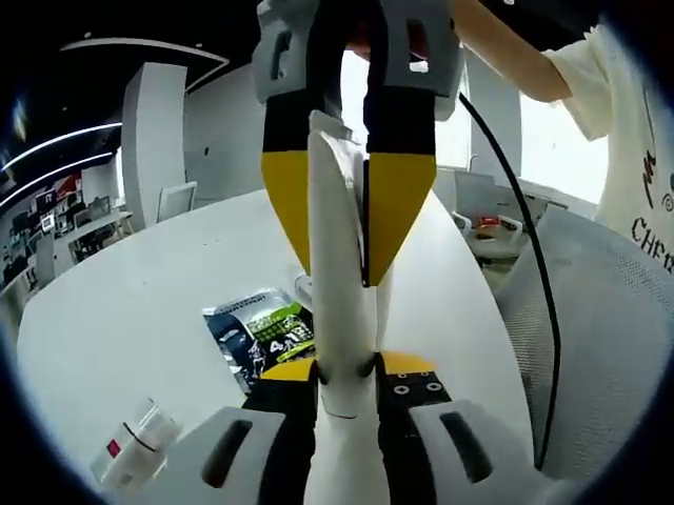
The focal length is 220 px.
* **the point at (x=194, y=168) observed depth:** 275 cm
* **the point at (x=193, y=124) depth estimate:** 250 cm
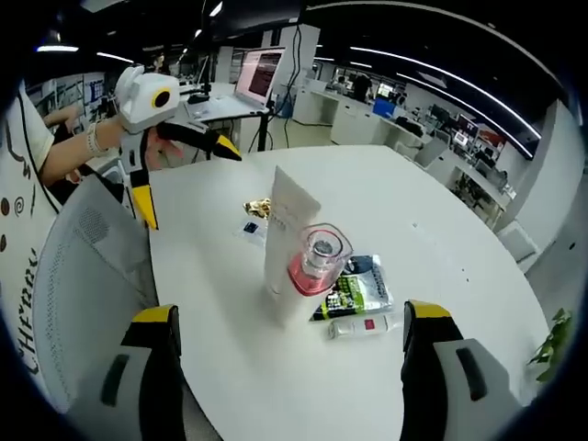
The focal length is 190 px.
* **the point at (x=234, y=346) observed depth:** 21 cm
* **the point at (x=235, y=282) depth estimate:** 28 cm
